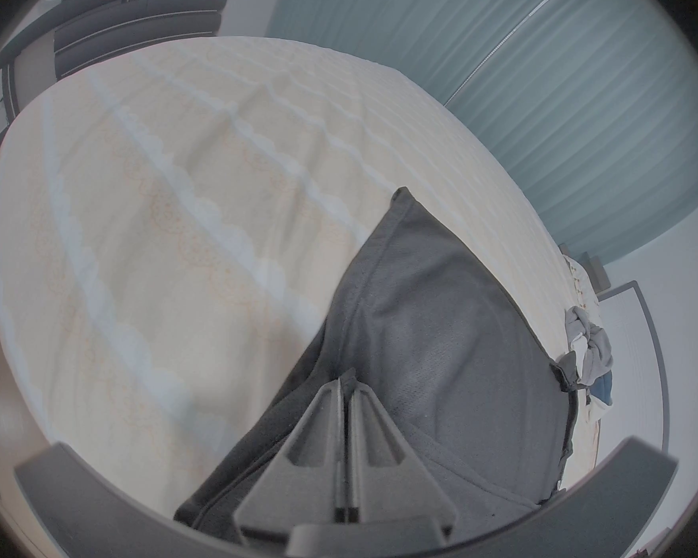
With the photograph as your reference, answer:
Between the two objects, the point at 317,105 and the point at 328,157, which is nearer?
the point at 328,157

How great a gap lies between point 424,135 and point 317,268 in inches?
15.21

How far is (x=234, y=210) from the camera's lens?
0.371 feet

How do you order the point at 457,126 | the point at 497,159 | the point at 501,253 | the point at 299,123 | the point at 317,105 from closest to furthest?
the point at 299,123, the point at 317,105, the point at 501,253, the point at 457,126, the point at 497,159

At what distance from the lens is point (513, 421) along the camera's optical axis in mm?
155

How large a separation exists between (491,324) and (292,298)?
0.193 m

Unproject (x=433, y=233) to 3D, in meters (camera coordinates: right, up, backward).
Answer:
(0.079, 0.042, -0.184)

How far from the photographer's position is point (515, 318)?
0.711 ft

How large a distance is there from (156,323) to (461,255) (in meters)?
0.242

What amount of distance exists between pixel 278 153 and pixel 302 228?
76mm

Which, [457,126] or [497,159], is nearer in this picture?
[457,126]

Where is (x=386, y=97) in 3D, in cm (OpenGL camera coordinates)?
(8.6, 40.4, -36.5)

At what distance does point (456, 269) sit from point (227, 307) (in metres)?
0.186

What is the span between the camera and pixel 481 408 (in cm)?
13.9

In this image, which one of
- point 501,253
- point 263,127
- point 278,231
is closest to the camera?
point 278,231

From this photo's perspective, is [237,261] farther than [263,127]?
No

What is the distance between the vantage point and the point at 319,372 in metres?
0.095

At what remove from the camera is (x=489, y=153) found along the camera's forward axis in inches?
30.81

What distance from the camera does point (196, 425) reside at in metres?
0.066

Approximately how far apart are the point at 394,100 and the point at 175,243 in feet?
1.723

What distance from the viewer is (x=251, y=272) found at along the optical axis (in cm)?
10.5

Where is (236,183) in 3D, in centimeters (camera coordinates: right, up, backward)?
(-7.5, 6.4, -12.0)

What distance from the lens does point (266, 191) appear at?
0.422ft
